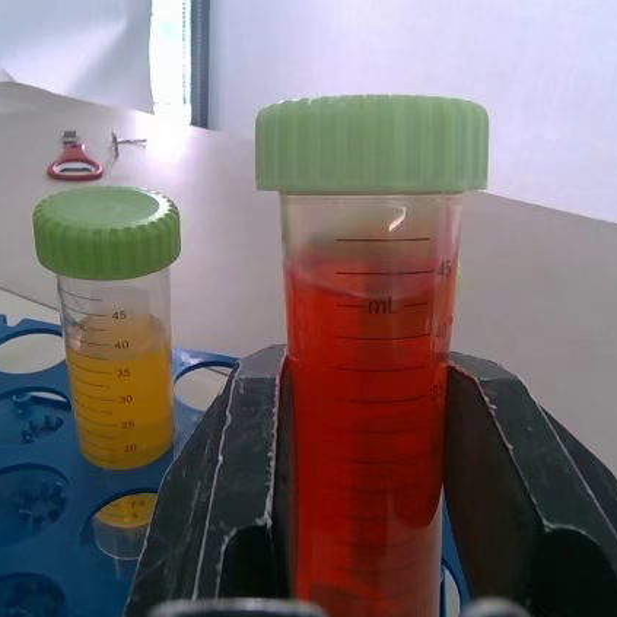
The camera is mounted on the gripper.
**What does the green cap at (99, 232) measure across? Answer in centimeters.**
3.2 centimeters

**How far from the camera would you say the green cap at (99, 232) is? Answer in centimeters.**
12.3 centimeters

